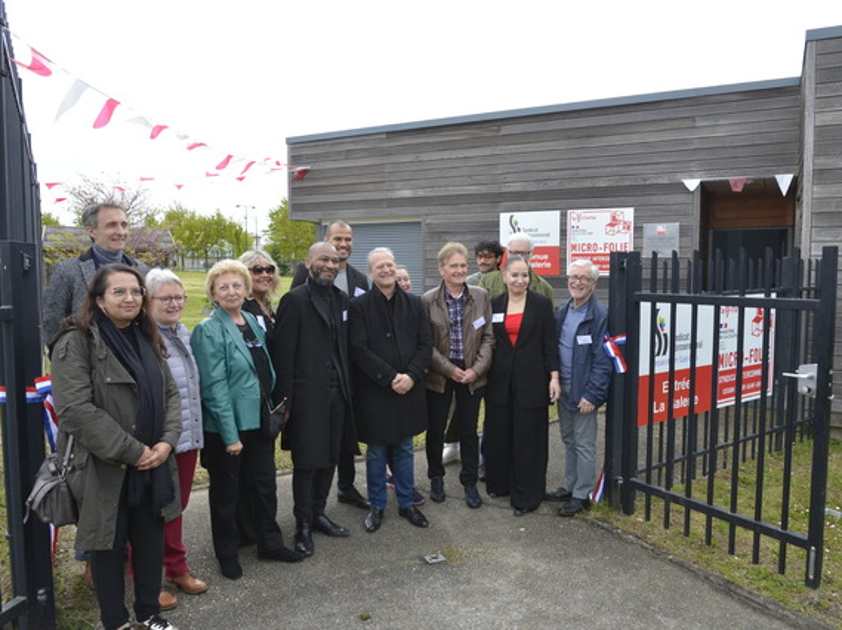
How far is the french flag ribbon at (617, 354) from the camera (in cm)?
440.2
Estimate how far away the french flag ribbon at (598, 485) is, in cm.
466.6
